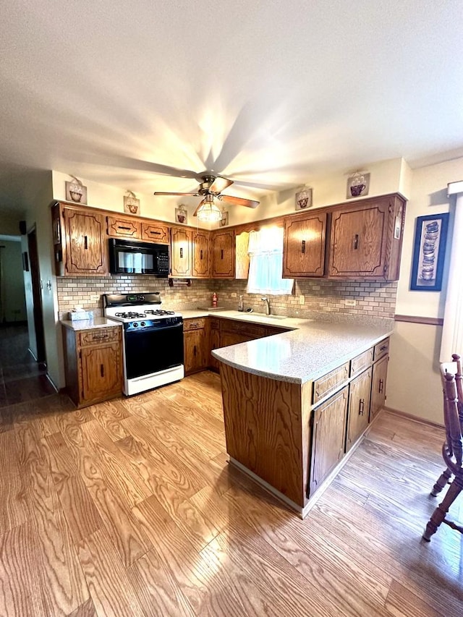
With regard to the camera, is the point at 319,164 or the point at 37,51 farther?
the point at 319,164

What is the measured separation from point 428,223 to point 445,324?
99 cm

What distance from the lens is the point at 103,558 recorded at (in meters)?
1.28

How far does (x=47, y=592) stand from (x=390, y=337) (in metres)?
3.13

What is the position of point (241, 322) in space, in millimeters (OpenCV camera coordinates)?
(133, 197, 3369)

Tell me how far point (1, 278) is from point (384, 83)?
9.95 m

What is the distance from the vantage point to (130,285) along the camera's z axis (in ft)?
11.8

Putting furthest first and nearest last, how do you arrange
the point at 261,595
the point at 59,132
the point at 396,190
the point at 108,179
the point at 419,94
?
the point at 108,179
the point at 396,190
the point at 59,132
the point at 419,94
the point at 261,595

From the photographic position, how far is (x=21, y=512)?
1.54 metres

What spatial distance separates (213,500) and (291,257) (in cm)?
254

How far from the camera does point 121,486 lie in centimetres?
174

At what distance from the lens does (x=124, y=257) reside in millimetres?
3141

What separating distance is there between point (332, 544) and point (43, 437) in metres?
2.44

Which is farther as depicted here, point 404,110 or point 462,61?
point 404,110

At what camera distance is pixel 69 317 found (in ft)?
9.89

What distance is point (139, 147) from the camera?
2.11 m

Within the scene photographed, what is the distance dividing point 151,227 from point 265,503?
329 cm

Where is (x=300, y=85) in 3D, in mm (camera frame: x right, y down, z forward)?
(401, -1293, 1438)

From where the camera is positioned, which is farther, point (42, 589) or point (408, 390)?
point (408, 390)

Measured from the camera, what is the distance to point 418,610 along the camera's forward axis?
3.59ft

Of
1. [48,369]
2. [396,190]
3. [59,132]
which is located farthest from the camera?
[48,369]

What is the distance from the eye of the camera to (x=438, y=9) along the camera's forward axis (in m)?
1.03

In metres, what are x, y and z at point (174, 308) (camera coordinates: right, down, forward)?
(-0.94, 0.00, 4.12)
